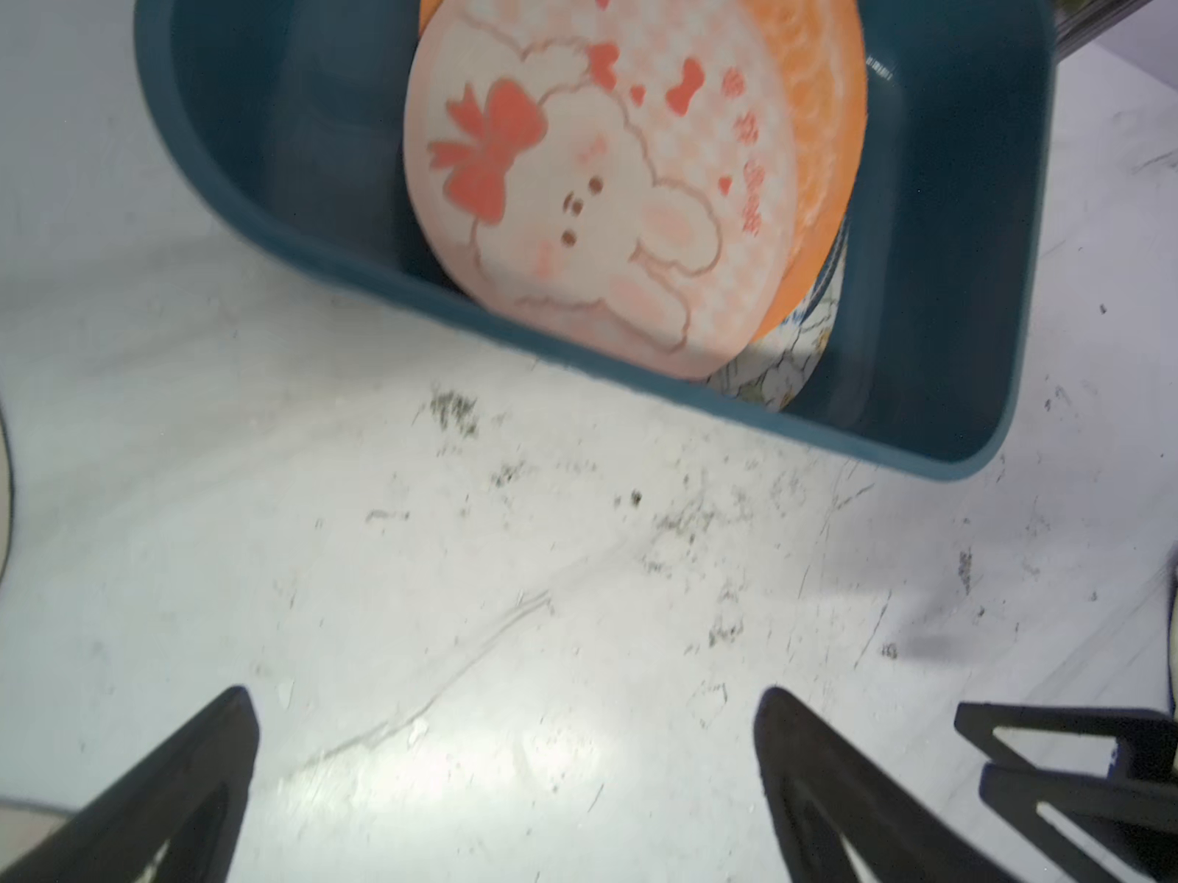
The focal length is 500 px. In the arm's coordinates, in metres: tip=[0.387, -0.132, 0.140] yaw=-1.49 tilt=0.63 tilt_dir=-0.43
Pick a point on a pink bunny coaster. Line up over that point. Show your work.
Pink bunny coaster: pixel (600, 142)
Where the gripper would land: (421, 585)
Gap right in the image ≈ 0.064 m
Gap up in the image ≈ 0.167 m
Image right, in the arm's axes = (cos(yaw), sin(yaw)) = (cos(-1.49), sin(-1.49)) = (0.081, -0.997)
Image up, in the arm's axes = (-sin(yaw), cos(yaw)) = (0.997, 0.081)
Move = gap right × image right + gap up × image up = 0.064 × (0.081, -0.997) + 0.167 × (0.997, 0.081) = (0.172, -0.050) m
New position = tip + move = (0.387, -0.132) + (0.172, -0.050) = (0.559, -0.182) m
Length of the move = √(0.172² + (-0.050)²) = 0.179 m
Lined up already (within 0.02 m)? 0.179 ≥ 0.02, so no
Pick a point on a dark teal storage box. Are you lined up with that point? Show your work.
Dark teal storage box: pixel (271, 81)
Where the gripper would land: (421, 585)
Gap right in the image ≈ -0.059 m
Gap up in the image ≈ 0.178 m
Image right, in the arm's axes = (cos(yaw), sin(yaw)) = (cos(-1.49), sin(-1.49)) = (0.081, -0.997)
Image up, in the arm's axes = (-sin(yaw), cos(yaw)) = (0.997, 0.081)
Move = gap right × image right + gap up × image up = -0.059 × (0.081, -0.997) + 0.178 × (0.997, 0.081) = (0.173, 0.073) m
New position = tip + move = (0.387, -0.132) + (0.173, 0.073) = (0.560, -0.059) m
Length of the move = √(0.173² + 0.073²) = 0.188 m
Lined up (within 0.02 m)? 0.188 ≥ 0.02, so no
